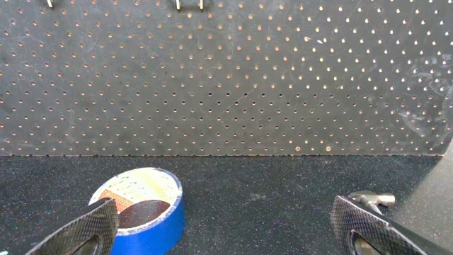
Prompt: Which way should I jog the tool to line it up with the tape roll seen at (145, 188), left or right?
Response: Left!

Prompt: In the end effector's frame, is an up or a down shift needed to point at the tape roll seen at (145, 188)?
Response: Move the gripper down.

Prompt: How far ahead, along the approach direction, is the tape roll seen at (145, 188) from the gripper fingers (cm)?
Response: That'd be 14.0cm.

